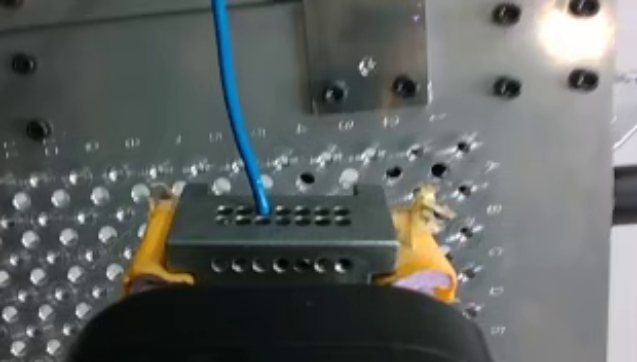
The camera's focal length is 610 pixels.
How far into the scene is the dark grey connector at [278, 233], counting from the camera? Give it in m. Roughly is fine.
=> about 0.11 metres
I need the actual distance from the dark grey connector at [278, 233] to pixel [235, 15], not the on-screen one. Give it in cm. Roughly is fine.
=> about 18 centimetres
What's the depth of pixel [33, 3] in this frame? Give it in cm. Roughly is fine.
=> about 27 centimetres
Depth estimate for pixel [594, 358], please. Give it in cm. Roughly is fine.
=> about 30 centimetres
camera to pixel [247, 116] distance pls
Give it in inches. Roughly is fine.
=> about 11 inches
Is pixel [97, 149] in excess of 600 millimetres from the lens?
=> no
